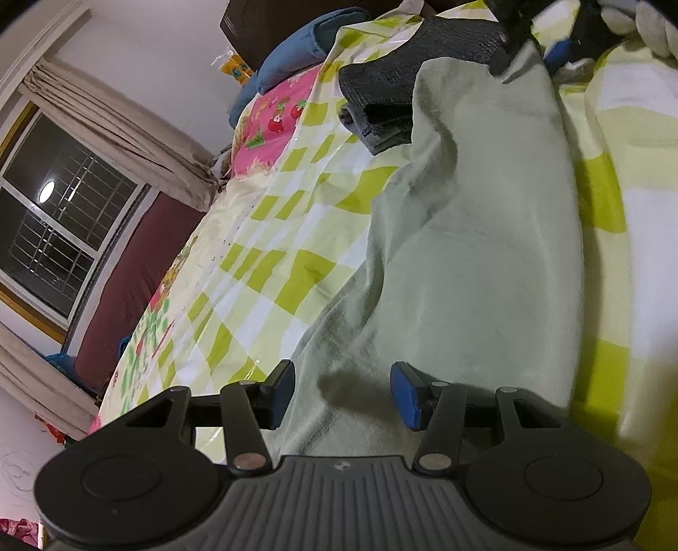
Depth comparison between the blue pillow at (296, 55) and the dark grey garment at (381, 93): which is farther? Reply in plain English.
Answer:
The blue pillow lies farther out.
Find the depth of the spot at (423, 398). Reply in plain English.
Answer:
Estimated at 4.0 inches.
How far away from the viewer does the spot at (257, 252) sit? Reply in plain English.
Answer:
Depth: 18.6 inches.
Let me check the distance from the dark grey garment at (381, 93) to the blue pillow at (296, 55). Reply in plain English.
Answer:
Around 21.2 inches, point to point.
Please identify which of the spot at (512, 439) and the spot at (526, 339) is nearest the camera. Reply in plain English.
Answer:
I'd say the spot at (512, 439).
